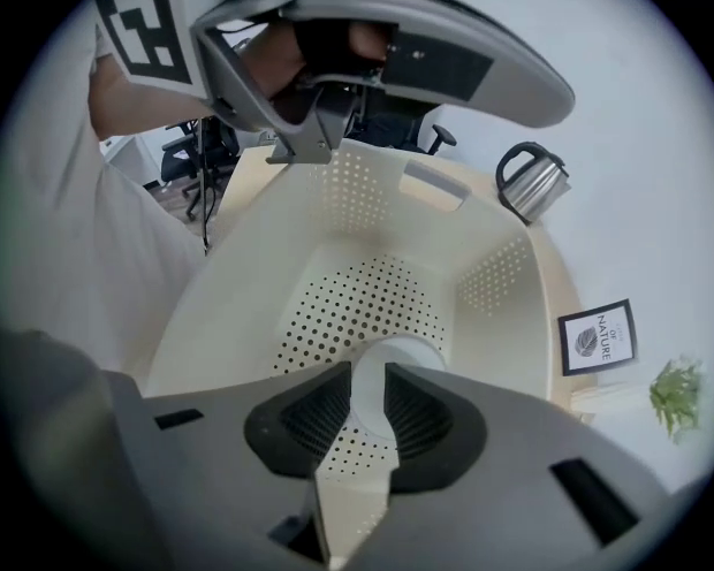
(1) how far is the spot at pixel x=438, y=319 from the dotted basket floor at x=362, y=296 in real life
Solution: ~12 centimeters
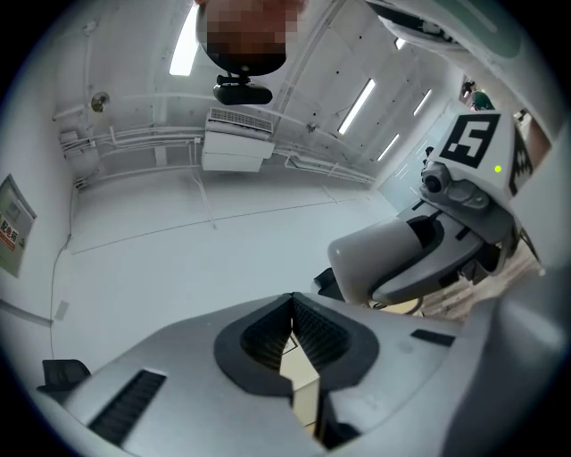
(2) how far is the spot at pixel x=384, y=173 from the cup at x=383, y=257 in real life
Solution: ~587 centimeters
